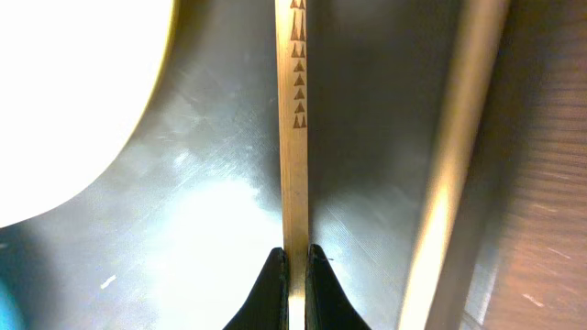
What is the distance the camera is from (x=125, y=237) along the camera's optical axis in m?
0.13

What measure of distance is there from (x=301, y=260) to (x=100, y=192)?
87mm

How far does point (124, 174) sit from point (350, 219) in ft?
0.30

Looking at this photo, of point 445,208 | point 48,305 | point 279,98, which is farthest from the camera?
point 48,305

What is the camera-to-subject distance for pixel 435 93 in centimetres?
10.1

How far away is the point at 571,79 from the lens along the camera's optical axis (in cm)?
9.9

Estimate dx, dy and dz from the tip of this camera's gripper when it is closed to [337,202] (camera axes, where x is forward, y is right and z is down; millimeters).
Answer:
(19, 18, -20)

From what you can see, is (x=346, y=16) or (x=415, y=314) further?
(x=415, y=314)

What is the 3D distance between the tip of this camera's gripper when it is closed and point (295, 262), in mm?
4

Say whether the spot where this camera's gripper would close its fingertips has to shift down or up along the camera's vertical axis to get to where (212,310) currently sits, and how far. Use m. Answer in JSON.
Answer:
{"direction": "down", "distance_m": 0.030}

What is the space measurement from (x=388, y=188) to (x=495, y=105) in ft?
0.15

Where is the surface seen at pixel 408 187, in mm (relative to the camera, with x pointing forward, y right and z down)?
(110, 44, 9)

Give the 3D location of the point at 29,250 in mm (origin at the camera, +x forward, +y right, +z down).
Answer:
(131, -116, 39)

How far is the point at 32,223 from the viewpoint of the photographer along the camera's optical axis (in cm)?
12.7

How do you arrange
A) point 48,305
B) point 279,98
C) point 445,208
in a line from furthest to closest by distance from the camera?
point 48,305, point 445,208, point 279,98

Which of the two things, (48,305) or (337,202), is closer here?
(337,202)

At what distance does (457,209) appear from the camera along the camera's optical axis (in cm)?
11.1

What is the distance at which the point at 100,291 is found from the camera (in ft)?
0.44

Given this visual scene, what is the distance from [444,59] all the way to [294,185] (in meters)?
0.07

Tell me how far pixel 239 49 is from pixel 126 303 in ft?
0.40

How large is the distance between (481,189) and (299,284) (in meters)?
0.07

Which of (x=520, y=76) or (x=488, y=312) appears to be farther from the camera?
(x=488, y=312)

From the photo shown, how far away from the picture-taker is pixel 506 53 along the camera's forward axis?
0.318 feet

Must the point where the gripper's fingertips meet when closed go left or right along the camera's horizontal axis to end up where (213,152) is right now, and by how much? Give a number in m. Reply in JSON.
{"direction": "left", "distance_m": 0.029}

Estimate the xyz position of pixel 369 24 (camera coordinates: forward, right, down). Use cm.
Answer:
(9.8, 2.6, -4.6)

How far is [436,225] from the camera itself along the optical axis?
0.11 m

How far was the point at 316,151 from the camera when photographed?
0.361 feet
